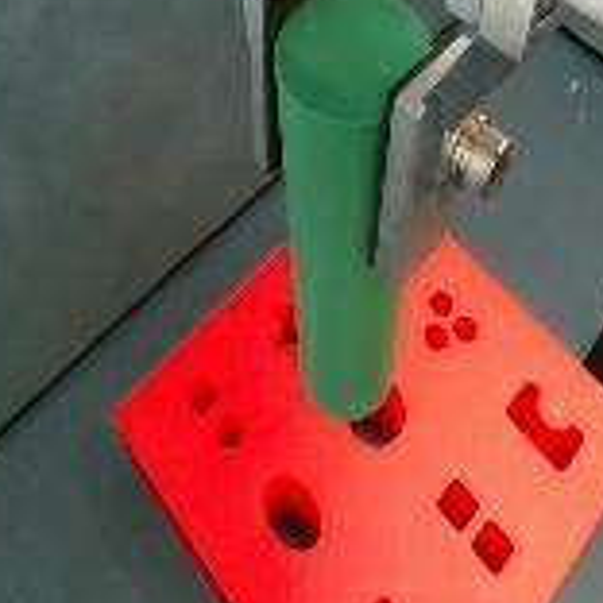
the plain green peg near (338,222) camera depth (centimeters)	13.4
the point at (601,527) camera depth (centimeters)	38.5
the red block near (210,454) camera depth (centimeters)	35.0
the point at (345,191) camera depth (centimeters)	12.7
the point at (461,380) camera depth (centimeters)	37.1
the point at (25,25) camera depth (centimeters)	38.1
